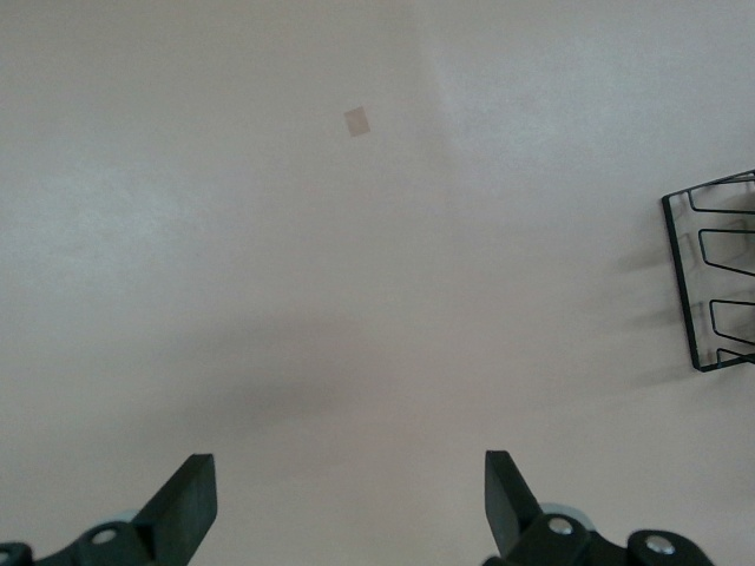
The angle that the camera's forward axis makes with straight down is 9°.
